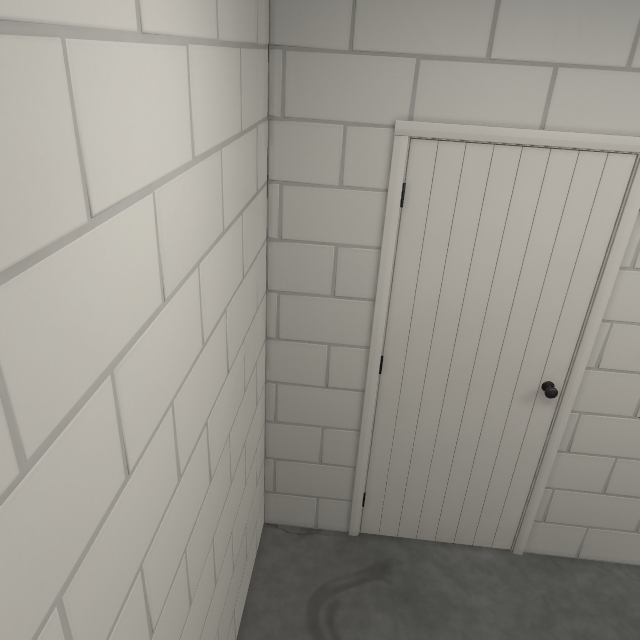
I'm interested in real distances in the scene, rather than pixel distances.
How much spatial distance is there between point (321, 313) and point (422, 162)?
720 millimetres

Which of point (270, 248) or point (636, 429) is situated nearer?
point (270, 248)

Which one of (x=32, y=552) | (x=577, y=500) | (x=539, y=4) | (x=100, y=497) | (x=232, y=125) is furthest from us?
(x=577, y=500)

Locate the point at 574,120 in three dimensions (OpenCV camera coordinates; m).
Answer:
(0.864, -0.677, 1.781)

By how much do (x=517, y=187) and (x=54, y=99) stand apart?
1.670 meters

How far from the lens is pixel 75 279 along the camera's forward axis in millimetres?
673

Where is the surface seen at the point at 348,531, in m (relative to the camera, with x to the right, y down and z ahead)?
(0.150, 1.113, 2.763)

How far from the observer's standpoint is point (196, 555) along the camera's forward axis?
142.0 centimetres

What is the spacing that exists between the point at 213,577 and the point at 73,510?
1.095 meters

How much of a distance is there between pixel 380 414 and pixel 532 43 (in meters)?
1.559

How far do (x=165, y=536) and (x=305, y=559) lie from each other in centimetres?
165.8

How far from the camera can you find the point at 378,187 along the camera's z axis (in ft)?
6.373

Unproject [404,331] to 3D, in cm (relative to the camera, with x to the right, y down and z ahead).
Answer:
(35.5, 4.8, 220.3)

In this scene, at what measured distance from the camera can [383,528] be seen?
2.730 metres

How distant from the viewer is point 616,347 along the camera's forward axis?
2146mm

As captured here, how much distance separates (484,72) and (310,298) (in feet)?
3.385

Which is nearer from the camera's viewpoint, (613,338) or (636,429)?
(613,338)

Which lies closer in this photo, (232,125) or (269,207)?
(232,125)

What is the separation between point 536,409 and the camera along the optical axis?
7.601 ft

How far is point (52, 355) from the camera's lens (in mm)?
636

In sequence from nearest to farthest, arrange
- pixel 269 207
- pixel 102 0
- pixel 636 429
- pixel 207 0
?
pixel 102 0, pixel 207 0, pixel 269 207, pixel 636 429

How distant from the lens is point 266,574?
2520 millimetres

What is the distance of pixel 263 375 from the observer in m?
2.308
